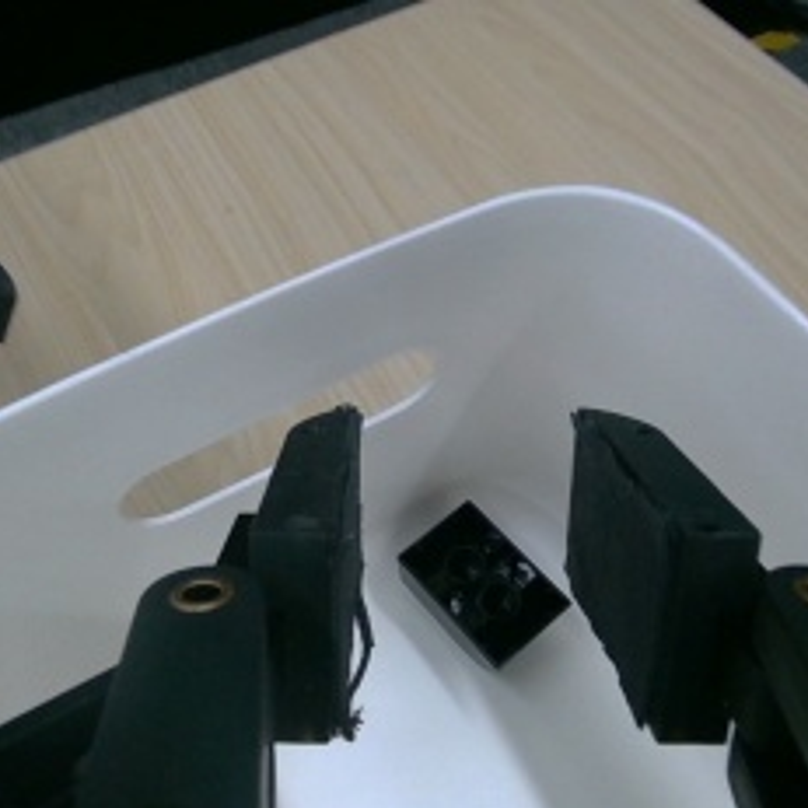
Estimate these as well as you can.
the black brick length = 4.6 cm
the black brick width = 3.2 cm
